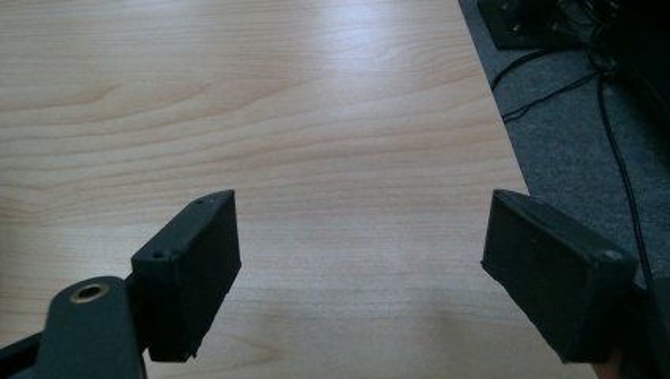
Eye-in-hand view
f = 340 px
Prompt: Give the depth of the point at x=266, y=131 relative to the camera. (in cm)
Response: 16.6 centimeters

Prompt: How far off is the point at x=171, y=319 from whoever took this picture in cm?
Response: 6.8 centimeters

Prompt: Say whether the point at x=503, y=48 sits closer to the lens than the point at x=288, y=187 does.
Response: no

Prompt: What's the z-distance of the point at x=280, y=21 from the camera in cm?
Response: 21.4 centimeters

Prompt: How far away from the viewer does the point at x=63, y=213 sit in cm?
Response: 14.5 centimeters

